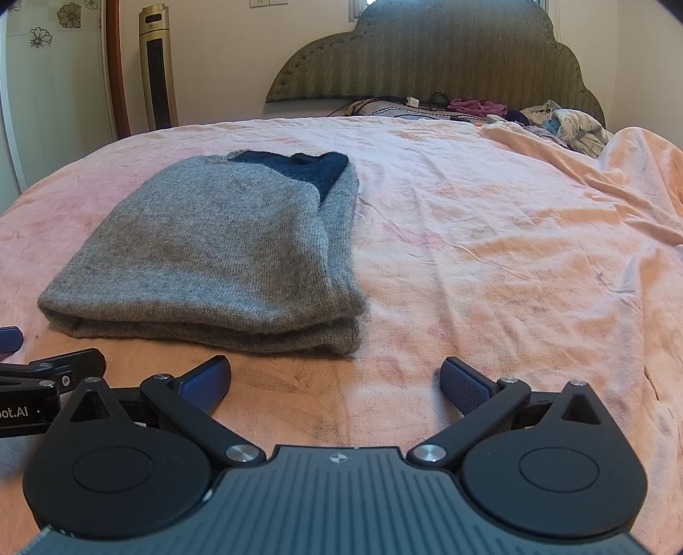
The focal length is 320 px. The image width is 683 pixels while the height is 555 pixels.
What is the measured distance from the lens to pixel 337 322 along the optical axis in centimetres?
14.1

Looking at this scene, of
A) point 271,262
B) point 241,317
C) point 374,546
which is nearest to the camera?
point 374,546

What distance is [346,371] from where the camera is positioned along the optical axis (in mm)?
143

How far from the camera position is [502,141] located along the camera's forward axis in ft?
1.77

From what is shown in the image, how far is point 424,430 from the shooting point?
0.12 m

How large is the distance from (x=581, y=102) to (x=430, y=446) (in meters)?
2.24

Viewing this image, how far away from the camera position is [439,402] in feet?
0.43

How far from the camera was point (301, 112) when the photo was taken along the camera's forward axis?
1325mm

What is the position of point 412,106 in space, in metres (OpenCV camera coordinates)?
(0.285, -0.689, 1.132)

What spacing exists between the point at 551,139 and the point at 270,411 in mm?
1229

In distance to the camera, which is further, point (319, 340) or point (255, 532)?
point (319, 340)

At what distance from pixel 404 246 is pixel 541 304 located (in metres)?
0.10

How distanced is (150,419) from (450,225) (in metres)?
0.25

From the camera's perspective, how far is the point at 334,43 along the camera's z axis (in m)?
1.13

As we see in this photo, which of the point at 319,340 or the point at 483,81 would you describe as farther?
the point at 483,81

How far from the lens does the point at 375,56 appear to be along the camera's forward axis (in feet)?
3.87

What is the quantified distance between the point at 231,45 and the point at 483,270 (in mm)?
1460

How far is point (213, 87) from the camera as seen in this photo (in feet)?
3.85

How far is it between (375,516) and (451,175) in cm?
37.5

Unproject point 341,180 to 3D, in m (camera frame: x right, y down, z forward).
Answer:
(0.000, -0.080, 0.258)

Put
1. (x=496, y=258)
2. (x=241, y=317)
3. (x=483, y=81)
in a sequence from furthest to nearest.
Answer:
(x=483, y=81) → (x=496, y=258) → (x=241, y=317)

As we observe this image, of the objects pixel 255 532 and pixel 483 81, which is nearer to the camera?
pixel 255 532

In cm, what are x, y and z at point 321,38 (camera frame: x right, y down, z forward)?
(-8.4, -105.8, 111.9)
